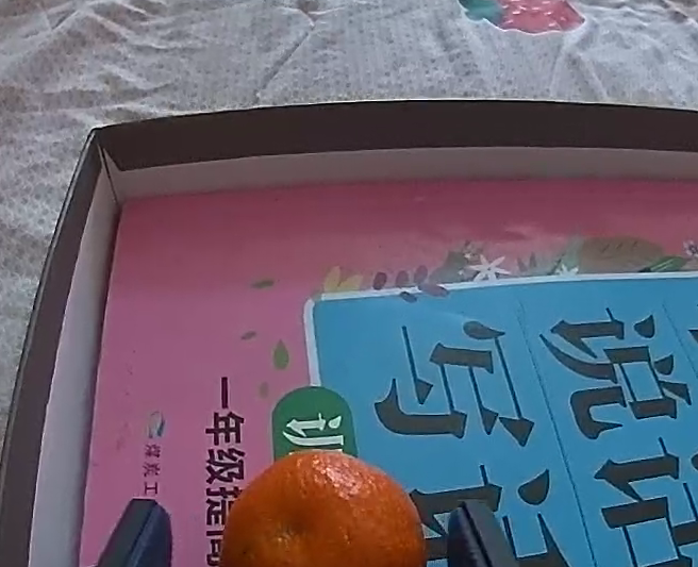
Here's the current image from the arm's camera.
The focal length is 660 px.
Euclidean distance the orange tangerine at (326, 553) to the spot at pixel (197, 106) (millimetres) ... 198
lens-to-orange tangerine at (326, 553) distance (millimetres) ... 107
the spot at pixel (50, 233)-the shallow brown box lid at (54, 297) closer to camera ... shallow brown box lid at (54, 297)
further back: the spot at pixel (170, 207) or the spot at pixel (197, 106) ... spot at pixel (197, 106)
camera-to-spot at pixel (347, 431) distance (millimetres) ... 158
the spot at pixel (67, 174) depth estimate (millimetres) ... 220
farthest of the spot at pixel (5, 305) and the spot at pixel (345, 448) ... spot at pixel (5, 305)
